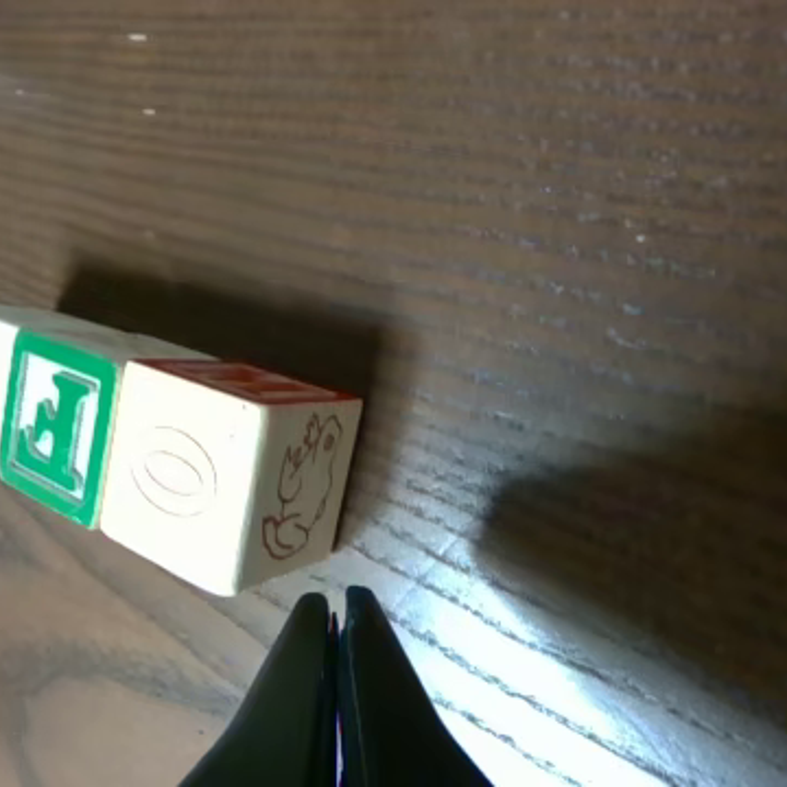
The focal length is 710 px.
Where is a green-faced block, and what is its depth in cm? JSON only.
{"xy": [55, 433], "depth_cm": 12.4}
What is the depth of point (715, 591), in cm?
9.5
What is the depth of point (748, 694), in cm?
9.3
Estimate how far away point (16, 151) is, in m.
0.18
